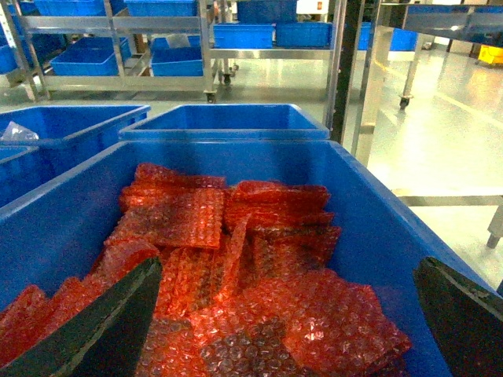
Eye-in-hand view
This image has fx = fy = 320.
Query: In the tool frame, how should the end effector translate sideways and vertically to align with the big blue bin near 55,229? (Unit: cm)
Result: 20.8 centimetres to the left, 11.3 centimetres down.
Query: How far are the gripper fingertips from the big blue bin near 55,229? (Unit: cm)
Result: 29.1 centimetres.
